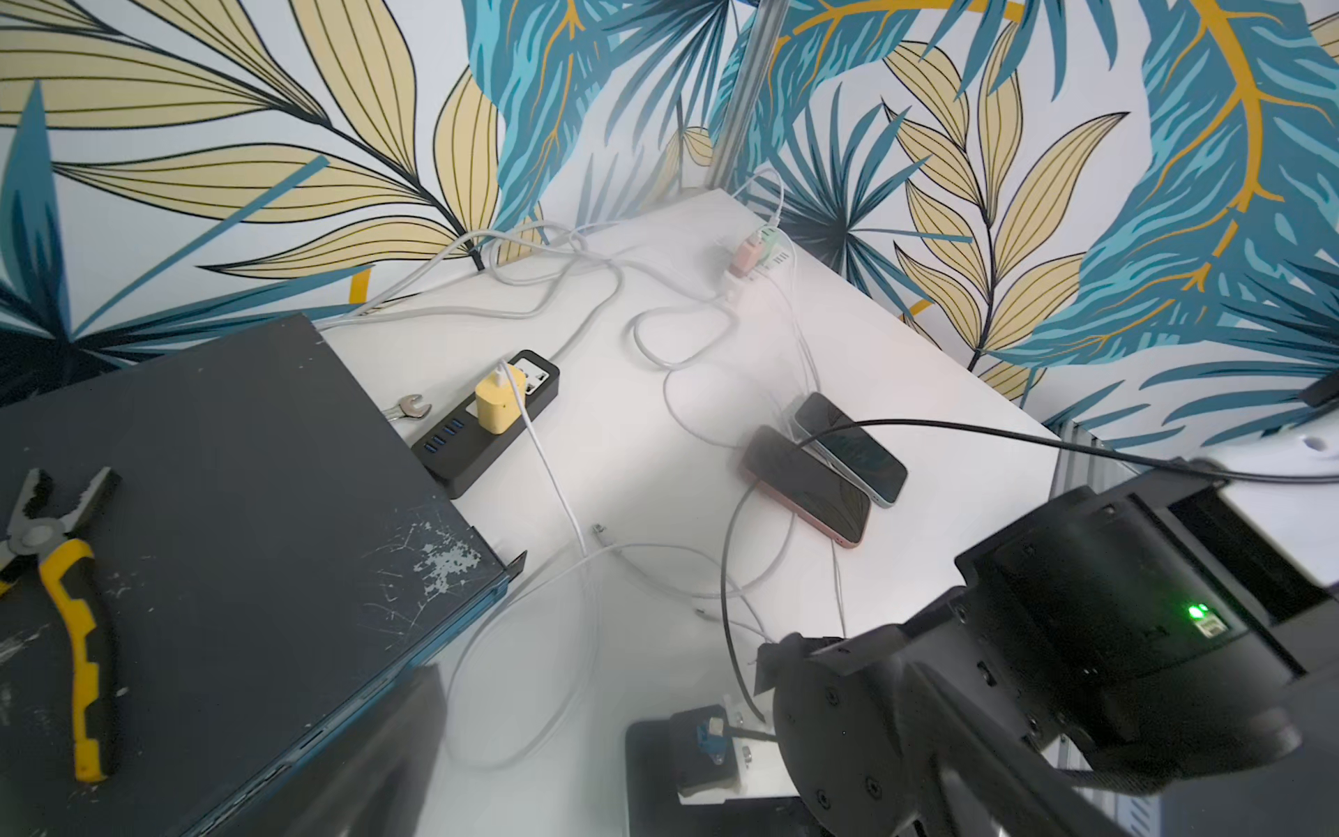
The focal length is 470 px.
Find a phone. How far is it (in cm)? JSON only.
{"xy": [806, 486], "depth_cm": 51.4}
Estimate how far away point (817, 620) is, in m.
0.437
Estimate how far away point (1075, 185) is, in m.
0.631
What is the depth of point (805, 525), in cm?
49.7
